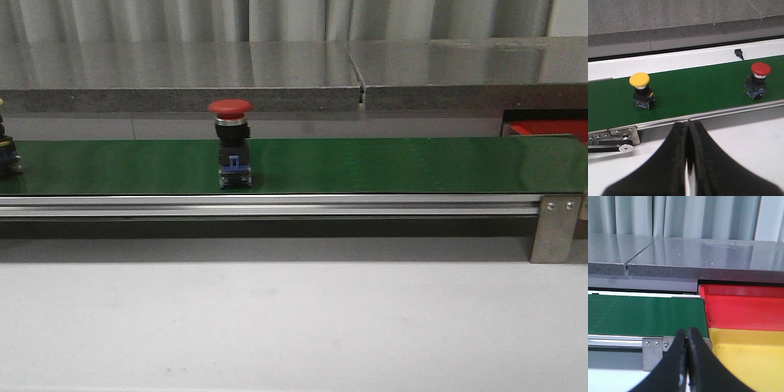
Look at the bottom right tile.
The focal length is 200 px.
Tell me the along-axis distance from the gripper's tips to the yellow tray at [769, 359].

8.4 in or so.

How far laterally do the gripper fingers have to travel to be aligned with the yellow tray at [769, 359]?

Should be 6.0 in right.

